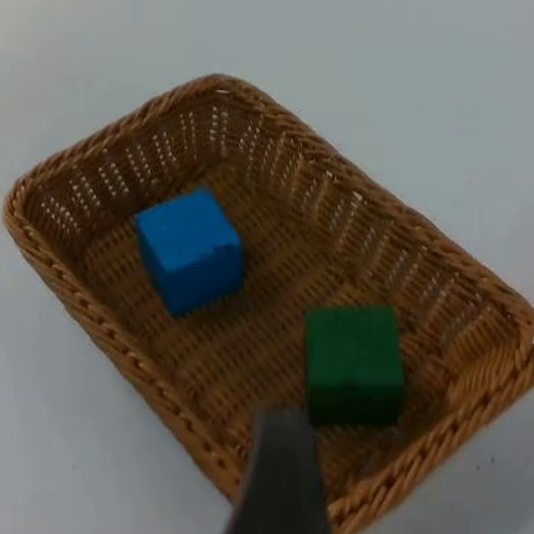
[request] Before the grasp: does the blue cube located at [191, 248] fit within a 5 in grip aperture?
[reply] yes
[request] For a 4.6 in opening, is the green cube located at [355, 377] narrow enough?
[reply] yes
[request] Quick one: the basket located at [327, 238] or the green cube located at [355, 377], which is farther out from the camera?
[reply] the basket
